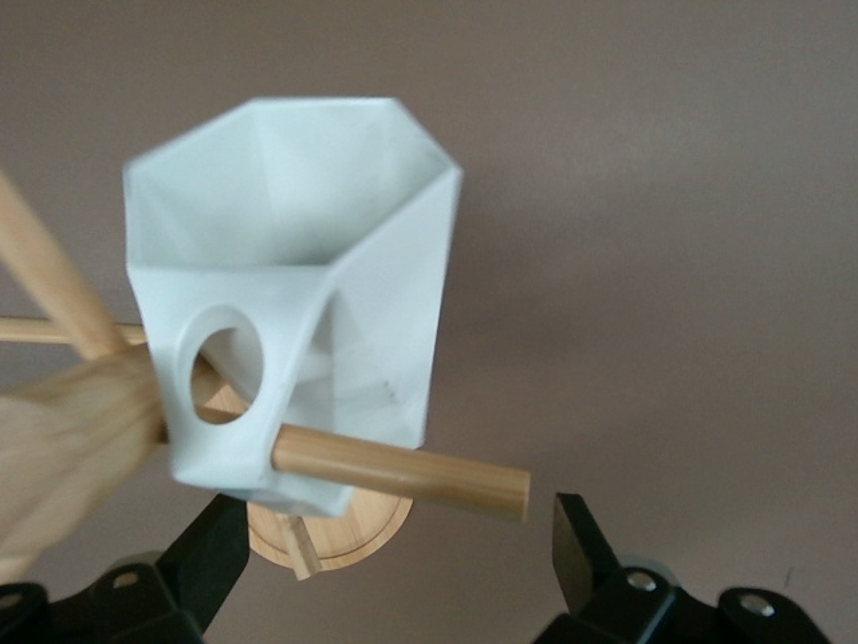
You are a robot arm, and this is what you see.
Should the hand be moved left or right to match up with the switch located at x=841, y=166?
Not in this picture

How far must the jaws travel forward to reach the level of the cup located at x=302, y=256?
1.6 in

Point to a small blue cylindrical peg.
Not in the image

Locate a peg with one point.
x=402, y=470

